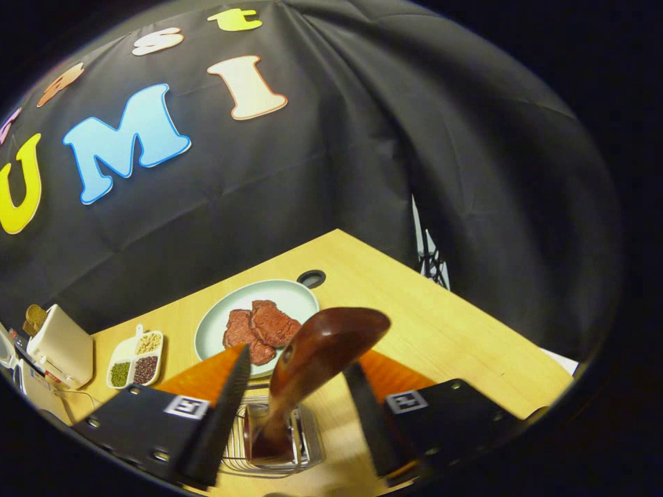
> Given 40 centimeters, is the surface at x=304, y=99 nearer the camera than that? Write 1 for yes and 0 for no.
0
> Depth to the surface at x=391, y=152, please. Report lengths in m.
~0.581 meters
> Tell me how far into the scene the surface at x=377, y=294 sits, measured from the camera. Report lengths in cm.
~32.1 centimeters
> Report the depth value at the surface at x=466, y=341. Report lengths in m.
~0.206 meters
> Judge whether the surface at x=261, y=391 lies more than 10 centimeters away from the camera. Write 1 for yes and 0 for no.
1
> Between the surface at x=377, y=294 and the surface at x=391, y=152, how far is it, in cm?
~48.2 centimeters
